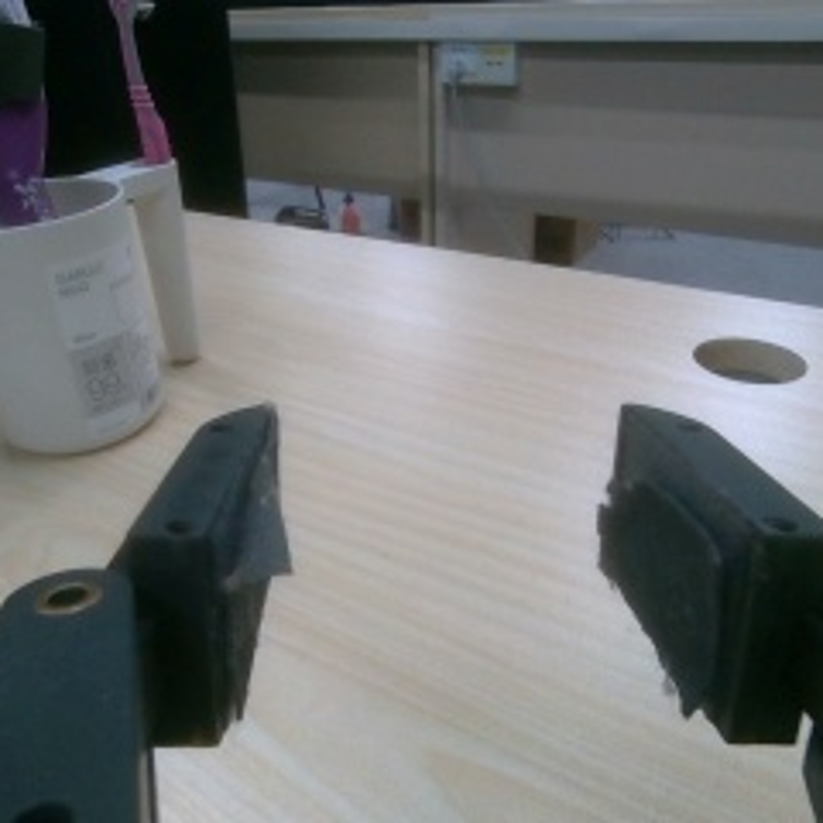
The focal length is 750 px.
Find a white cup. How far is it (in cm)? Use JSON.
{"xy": [46, 282], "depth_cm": 26.9}
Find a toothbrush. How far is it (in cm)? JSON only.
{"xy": [145, 114], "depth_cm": 32.6}
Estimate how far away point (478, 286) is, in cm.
45.3
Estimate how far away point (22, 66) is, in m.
0.252
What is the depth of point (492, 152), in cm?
168.5
